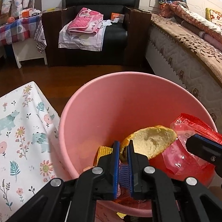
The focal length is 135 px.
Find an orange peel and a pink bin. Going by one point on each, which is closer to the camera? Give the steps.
Orange peel: pixel (151, 139), depth ≈ 13.8 cm
Pink bin: pixel (103, 104), depth ≈ 24.2 cm
Depths: 13.8 < 24.2
Answer: orange peel
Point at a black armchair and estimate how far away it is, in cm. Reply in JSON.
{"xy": [115, 38], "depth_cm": 96.9}
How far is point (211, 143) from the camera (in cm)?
11.0
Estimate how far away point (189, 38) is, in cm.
64.1
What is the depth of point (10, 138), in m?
0.15
